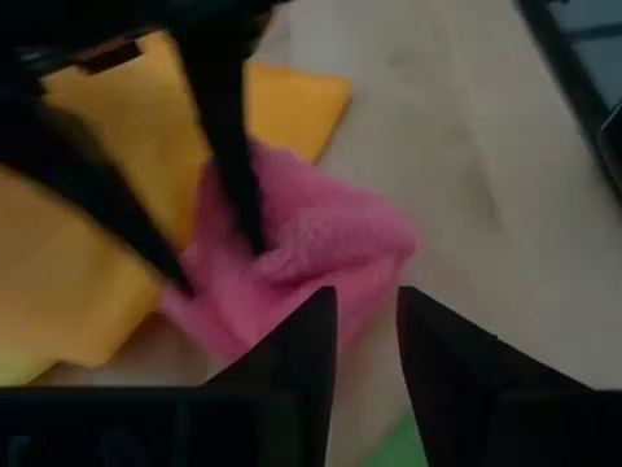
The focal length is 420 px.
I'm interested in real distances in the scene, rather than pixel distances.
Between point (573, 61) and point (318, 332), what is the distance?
0.265 m

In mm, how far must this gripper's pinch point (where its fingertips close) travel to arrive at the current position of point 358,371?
73

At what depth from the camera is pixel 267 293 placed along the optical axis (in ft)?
0.447

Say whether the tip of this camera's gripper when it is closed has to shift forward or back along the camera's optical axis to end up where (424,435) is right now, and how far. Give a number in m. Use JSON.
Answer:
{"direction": "back", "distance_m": 0.024}

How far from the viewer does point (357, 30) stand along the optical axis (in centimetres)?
28.7

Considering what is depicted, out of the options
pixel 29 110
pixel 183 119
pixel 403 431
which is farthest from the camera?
pixel 183 119

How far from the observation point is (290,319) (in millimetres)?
83

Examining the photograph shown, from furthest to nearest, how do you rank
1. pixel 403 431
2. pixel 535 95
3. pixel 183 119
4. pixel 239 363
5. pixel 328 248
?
pixel 535 95 → pixel 183 119 → pixel 403 431 → pixel 328 248 → pixel 239 363

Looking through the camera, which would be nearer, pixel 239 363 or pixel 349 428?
pixel 239 363

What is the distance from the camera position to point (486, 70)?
25.3 centimetres

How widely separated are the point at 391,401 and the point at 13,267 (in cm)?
15.9

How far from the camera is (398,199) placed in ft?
0.698

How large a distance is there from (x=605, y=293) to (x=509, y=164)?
79 millimetres

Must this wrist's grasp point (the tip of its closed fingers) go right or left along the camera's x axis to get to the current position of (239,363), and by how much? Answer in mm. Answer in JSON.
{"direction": "left", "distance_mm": 28}

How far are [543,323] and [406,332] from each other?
112mm

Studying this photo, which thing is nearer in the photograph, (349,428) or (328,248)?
(328,248)

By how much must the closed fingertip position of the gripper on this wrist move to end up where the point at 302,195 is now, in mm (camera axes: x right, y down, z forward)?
(-19, -33, 32)

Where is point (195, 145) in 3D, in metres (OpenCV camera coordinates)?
(-0.054, -0.041, 0.199)

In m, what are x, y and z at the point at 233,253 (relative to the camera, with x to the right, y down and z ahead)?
(-0.025, 0.007, 0.141)

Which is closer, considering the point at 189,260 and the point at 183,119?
the point at 189,260

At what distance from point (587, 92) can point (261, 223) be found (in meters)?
0.217

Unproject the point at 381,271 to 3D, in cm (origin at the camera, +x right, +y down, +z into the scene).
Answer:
(2.4, 1.3, 14.3)

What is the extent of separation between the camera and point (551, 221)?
0.195m

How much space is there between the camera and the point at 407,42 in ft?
0.900

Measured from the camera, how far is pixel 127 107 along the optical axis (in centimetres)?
19.5

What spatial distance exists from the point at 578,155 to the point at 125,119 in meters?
0.226

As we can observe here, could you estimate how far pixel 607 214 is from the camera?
0.193 m
